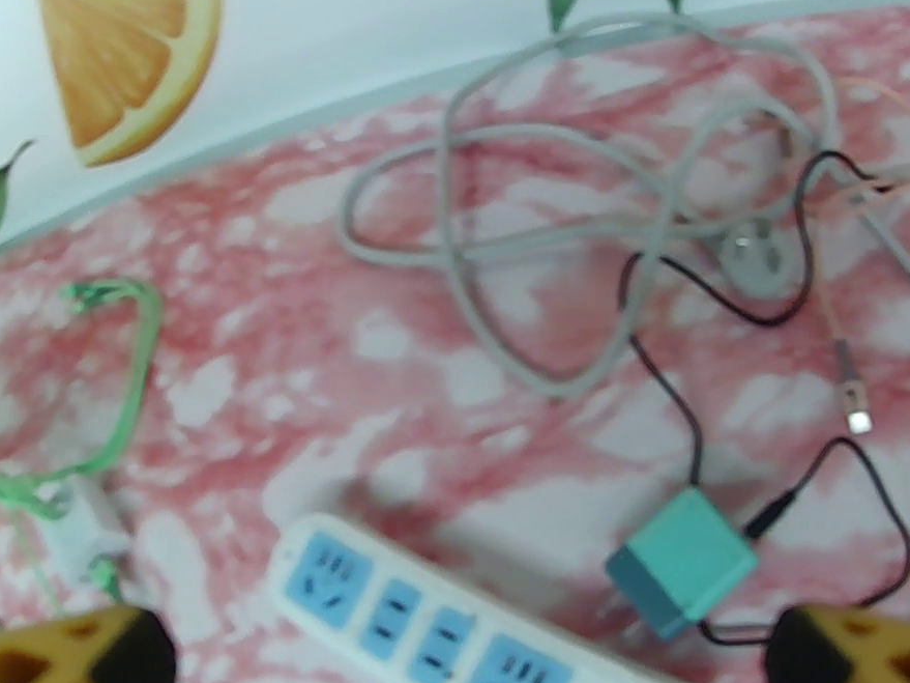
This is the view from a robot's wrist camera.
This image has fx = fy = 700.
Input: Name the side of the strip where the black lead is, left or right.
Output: Right
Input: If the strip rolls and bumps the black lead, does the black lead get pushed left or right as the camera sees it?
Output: Right
